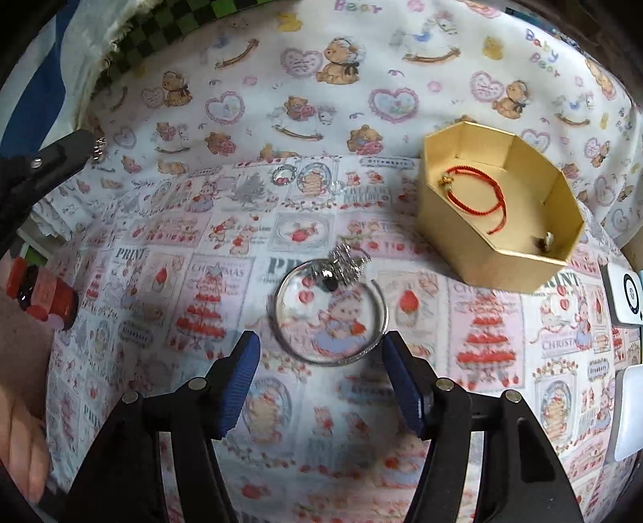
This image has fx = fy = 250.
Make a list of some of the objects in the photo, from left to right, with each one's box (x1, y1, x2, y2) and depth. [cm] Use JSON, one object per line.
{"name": "silver bangle bracelet", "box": [270, 244, 389, 367], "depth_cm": 13.0}
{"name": "small silver ring", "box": [272, 164, 297, 187], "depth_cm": 19.4}
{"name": "gold octagonal box", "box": [417, 122, 584, 293], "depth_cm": 14.8}
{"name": "red braided bracelet", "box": [438, 165, 507, 235], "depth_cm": 15.7}

